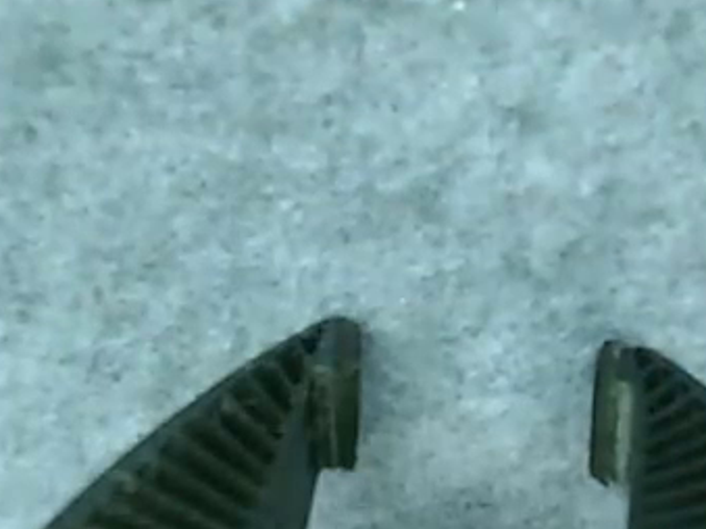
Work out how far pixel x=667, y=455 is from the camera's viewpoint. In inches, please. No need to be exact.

about 4 inches

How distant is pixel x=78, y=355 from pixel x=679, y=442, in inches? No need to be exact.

about 3 inches

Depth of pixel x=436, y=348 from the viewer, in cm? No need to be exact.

about 12 centimetres

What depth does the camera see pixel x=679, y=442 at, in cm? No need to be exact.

about 10 centimetres

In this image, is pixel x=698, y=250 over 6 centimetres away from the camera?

yep

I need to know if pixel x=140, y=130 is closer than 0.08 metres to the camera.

nope

